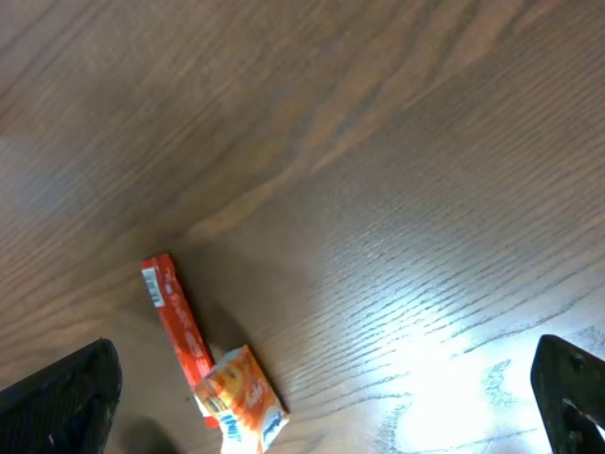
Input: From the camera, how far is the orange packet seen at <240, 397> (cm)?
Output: 30
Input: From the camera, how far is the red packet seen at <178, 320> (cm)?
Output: 34
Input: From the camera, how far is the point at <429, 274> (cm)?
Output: 28
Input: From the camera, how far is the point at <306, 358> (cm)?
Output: 32
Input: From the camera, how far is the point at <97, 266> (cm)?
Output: 37
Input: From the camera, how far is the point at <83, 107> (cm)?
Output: 34
